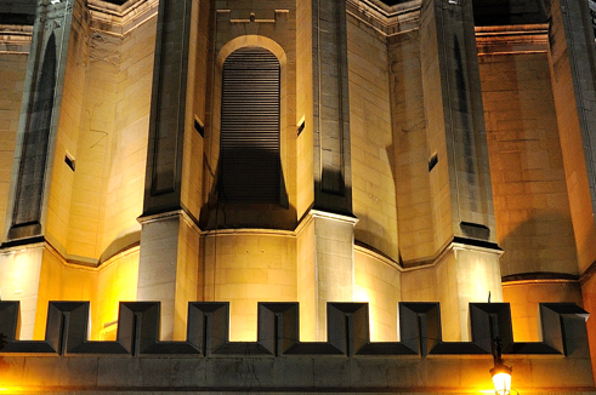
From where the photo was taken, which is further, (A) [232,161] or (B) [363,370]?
(A) [232,161]

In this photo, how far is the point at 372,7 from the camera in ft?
97.0

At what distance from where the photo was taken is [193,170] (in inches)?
966

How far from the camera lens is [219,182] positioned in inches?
1022

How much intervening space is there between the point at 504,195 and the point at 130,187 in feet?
32.9

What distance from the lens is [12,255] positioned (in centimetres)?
2431

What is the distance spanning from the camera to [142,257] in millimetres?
22968

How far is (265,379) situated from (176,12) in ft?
39.3

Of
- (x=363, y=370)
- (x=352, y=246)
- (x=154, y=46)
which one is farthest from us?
(x=154, y=46)

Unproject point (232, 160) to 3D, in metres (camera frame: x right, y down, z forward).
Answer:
(-1.68, -0.94, 26.39)

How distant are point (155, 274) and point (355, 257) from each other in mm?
4905

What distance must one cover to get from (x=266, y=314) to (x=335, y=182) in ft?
20.7

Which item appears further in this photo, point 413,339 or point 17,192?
point 17,192

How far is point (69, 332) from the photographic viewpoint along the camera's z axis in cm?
1822

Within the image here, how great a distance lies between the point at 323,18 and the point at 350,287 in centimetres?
748

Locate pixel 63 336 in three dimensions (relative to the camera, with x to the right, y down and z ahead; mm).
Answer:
(-4178, 2479, 18167)

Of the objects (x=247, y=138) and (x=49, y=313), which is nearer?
(x=49, y=313)

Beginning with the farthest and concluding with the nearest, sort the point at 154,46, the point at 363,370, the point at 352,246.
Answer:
1. the point at 154,46
2. the point at 352,246
3. the point at 363,370

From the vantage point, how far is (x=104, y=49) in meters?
29.6

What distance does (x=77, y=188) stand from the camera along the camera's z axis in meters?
26.7

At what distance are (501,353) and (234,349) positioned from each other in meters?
4.72

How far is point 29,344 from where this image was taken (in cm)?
1808

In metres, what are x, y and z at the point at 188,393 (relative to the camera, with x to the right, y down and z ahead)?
(-1.89, 3.39, 17.55)
